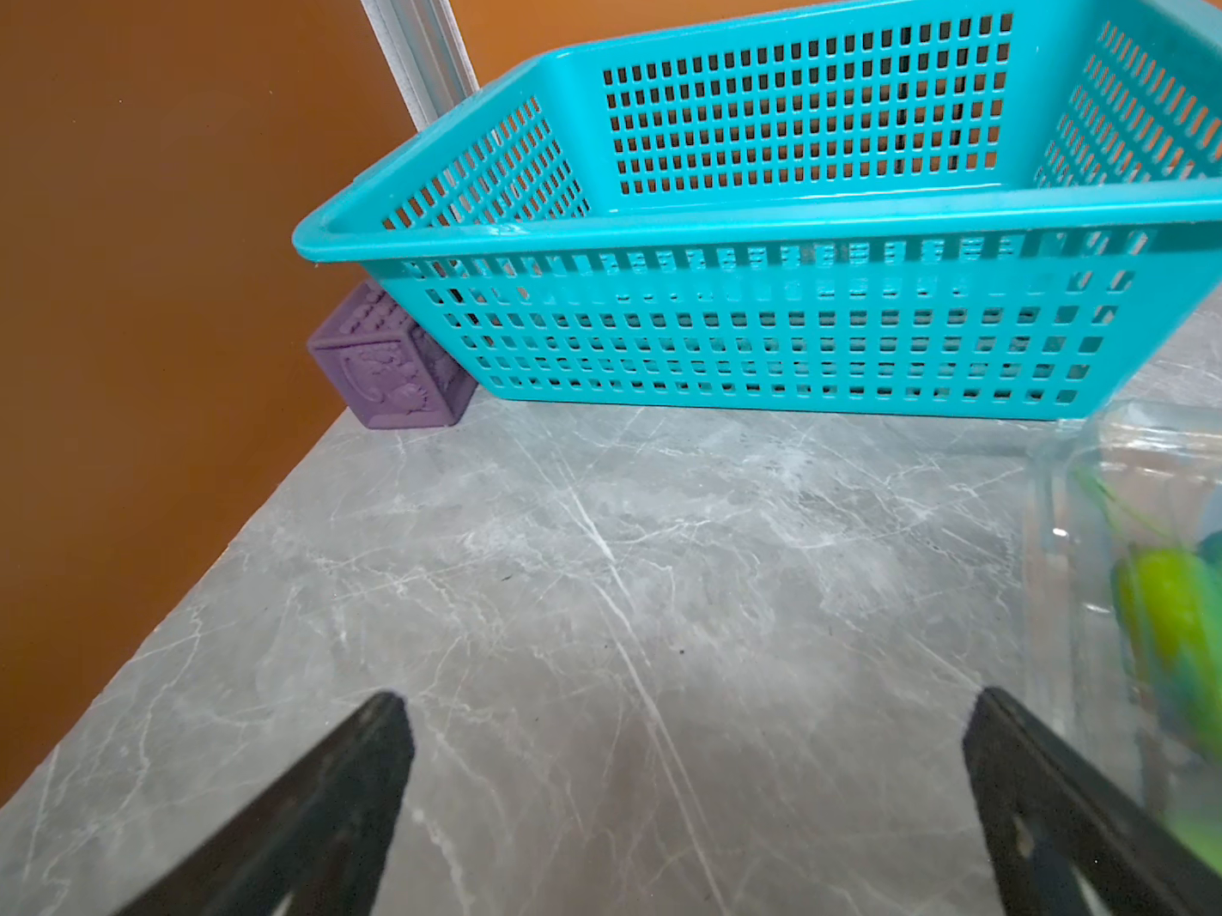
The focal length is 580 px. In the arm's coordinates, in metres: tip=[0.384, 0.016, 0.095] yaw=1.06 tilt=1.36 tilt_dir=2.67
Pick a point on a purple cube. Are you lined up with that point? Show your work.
Purple cube: at (404, 387)
Spot straight below the gripper: (741, 872)
Offset right in the picture ≈ -0.156 m
Offset up in the picture ≈ 0.185 m
Picture right, in the arm's axes = (cos(yaw), sin(yaw)) = (cos(1.06), sin(1.06)) = (0.489, 0.872)
Picture up, in the arm's axes = (-sin(yaw), cos(yaw)) = (-0.872, 0.489)
Move = offset right × picture right + offset up × picture up = -0.156 × (0.489, 0.872) + 0.185 × (-0.872, 0.489) = (-0.238, -0.046) m
Goal = tip + move = (0.384, 0.016) + (-0.238, -0.046) = (0.146, -0.030) m
Distance to move = √((-0.238)² + (-0.046)²) = 0.242 m
Lined up (within 0.02 m)? 0.242 ≥ 0.02, so no
